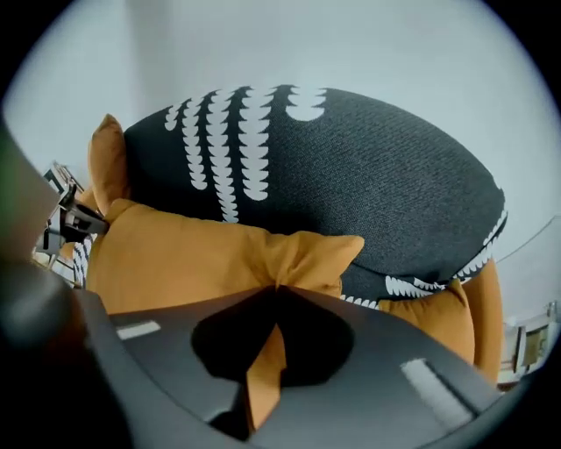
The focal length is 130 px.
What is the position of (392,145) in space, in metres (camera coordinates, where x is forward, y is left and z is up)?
(0.115, -0.133, 0.091)

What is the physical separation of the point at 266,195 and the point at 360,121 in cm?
16.4

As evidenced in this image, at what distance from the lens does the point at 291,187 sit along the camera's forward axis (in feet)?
0.619

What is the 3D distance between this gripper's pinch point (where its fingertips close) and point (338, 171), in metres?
0.152

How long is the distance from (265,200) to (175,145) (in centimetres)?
22.3

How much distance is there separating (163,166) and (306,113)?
339 millimetres

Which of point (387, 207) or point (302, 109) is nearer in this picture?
point (302, 109)

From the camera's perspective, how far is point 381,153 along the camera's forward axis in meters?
0.124

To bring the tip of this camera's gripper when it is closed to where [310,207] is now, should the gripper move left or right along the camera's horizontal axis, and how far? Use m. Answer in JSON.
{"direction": "right", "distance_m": 0.054}

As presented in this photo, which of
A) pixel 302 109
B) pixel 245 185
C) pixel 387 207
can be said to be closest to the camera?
pixel 302 109

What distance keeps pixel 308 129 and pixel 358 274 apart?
0.269 metres

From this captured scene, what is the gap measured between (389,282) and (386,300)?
4.1 centimetres

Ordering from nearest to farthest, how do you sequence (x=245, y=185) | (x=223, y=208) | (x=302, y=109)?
(x=302, y=109) < (x=245, y=185) < (x=223, y=208)

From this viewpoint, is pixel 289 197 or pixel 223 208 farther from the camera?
pixel 223 208

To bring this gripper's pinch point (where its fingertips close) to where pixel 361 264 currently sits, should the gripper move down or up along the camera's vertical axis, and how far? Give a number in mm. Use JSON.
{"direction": "down", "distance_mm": 31}

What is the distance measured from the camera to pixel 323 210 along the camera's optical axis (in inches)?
7.62

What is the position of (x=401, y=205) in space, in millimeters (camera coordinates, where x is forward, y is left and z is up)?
(147, -170, 24)

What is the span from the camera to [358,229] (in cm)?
19.1

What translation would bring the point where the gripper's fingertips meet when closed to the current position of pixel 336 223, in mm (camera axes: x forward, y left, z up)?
(92, -96, 52)

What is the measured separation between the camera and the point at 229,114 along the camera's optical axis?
152mm

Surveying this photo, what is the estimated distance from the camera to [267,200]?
217 millimetres

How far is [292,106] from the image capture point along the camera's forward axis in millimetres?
129

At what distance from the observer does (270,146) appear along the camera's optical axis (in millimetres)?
162

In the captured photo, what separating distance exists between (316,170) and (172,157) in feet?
0.987

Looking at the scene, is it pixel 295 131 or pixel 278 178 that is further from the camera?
pixel 278 178

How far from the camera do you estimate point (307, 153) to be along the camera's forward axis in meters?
0.154

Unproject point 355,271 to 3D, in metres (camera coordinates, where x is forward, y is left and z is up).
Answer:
(0.238, -0.153, -0.099)
